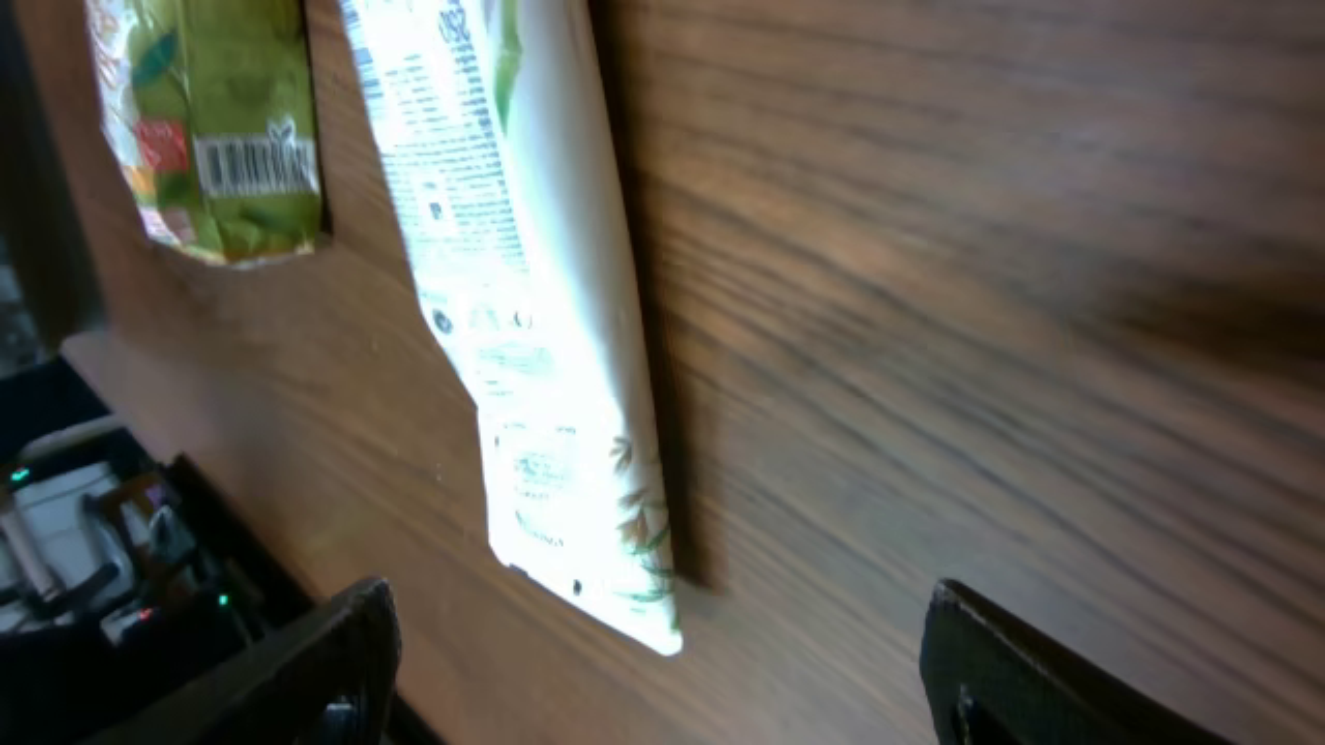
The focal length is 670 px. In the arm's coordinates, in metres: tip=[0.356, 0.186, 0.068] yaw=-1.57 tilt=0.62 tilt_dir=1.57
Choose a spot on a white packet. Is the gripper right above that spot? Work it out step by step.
White packet: pixel (481, 83)
Going straight down, the gripper lands at: (849, 414)
Error right in the image ~ -0.076 m
Error up in the image ~ 0.067 m
Image right, in the arm's axes = (cos(yaw), sin(yaw)) = (cos(-1.57), sin(-1.57)) = (0.001, -1.000)
Image up, in the arm's axes = (-sin(yaw), cos(yaw)) = (1.000, 0.001)
Move = error right * image right + error up * image up = -0.076 * (0.001, -1.000) + 0.067 * (1.000, 0.001) = (0.067, 0.076) m
Target = tip + move = (0.356, 0.186) + (0.067, 0.076) = (0.423, 0.262) m
Distance to move = sqrt(0.067**2 + 0.076**2) = 0.101 m
Lined up (within 0.02 m)? 0.101 >= 0.02, so no
